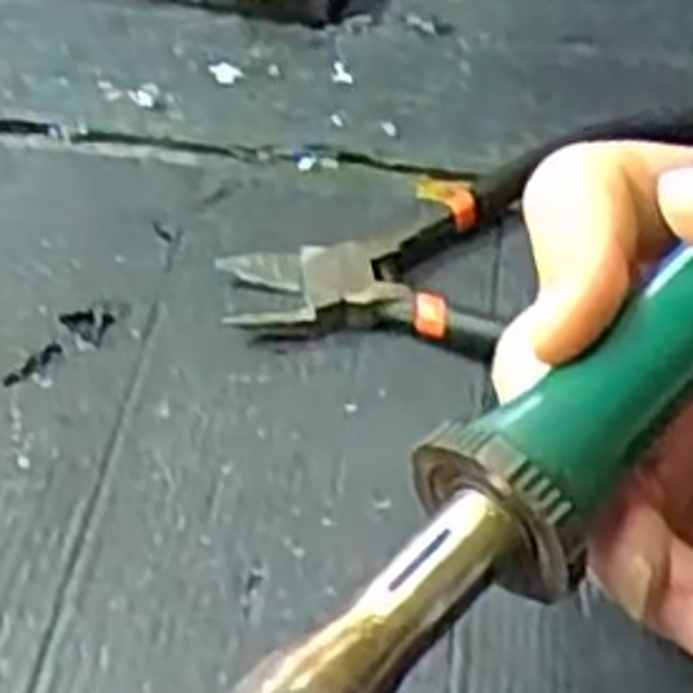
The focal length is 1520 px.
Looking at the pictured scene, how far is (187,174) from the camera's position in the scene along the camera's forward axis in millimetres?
417

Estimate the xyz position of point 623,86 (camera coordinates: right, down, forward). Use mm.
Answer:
(84, -78, 453)

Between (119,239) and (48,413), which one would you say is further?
(119,239)

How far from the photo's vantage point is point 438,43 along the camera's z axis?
1.560 ft

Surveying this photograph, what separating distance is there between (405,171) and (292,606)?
0.157m

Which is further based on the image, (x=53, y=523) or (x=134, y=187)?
(x=134, y=187)

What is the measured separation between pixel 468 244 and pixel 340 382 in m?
0.057

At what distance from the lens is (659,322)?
0.257m

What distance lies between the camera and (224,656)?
0.303 m

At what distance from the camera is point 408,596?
230 mm

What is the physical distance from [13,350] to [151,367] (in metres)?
0.033

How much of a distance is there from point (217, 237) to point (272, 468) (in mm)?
81

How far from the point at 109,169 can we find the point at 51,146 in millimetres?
21

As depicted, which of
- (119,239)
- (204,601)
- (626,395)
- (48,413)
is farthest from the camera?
(119,239)

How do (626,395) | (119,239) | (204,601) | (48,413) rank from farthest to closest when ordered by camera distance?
(119,239) > (48,413) > (204,601) > (626,395)

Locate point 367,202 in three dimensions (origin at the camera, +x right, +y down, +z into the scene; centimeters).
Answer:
(0.6, -4.0, 41.6)

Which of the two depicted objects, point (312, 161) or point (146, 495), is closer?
point (146, 495)

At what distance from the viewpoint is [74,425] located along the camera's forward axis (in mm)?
348

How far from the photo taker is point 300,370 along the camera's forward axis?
1.192 feet

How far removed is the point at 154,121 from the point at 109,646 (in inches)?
7.17

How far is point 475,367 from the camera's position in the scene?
0.363m

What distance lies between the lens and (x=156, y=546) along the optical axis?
0.324 meters

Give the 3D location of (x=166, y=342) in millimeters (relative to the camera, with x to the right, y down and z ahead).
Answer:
(-43, -1, 369)
